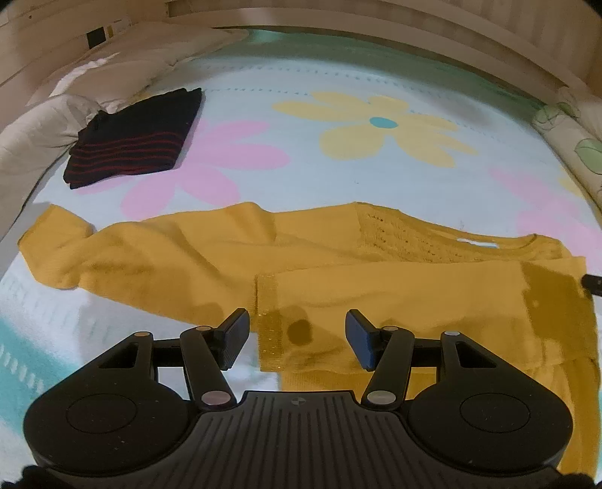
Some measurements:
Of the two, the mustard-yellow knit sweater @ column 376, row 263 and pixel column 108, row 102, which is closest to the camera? The mustard-yellow knit sweater @ column 376, row 263 is in front.
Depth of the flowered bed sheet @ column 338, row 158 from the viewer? It's 33.1 centimetres away.
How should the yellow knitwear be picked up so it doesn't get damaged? Gently, without snagging or stretching the knit
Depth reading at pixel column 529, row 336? It's about 19.1 centimetres away.
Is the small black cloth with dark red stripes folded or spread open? Folded
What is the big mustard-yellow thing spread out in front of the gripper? It is a long-sleeved knit top, like a sweater.
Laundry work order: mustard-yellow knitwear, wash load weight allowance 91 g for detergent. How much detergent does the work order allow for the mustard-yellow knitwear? 91 g
